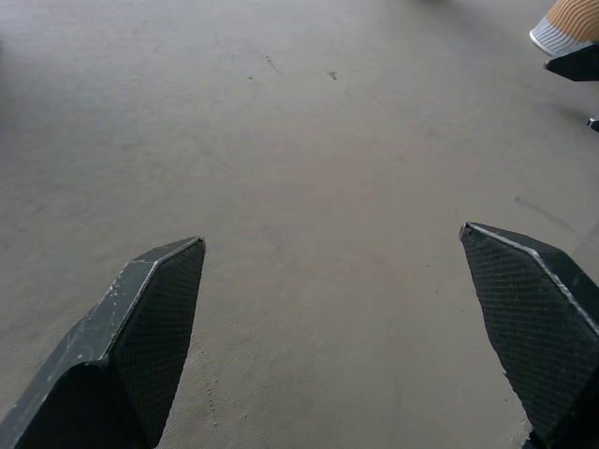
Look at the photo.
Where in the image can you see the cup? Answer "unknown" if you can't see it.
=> (571, 23)
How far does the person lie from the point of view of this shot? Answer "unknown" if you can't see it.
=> unknown
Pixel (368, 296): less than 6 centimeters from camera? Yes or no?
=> no
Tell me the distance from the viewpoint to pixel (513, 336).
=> about 7.7 centimeters
